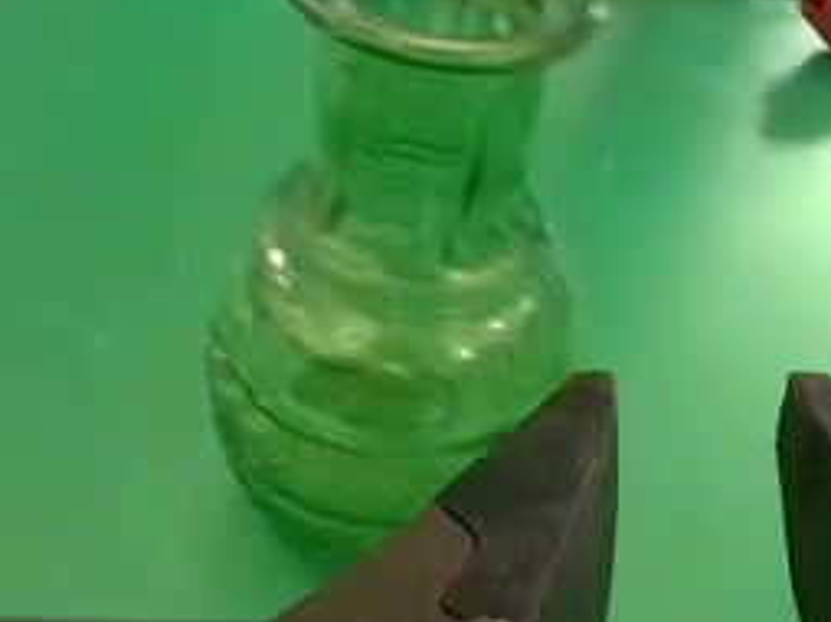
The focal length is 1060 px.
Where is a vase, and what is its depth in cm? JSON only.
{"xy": [394, 237], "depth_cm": 18.1}
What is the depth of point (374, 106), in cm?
16.3
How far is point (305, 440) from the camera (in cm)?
19.1
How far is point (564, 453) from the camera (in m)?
0.084
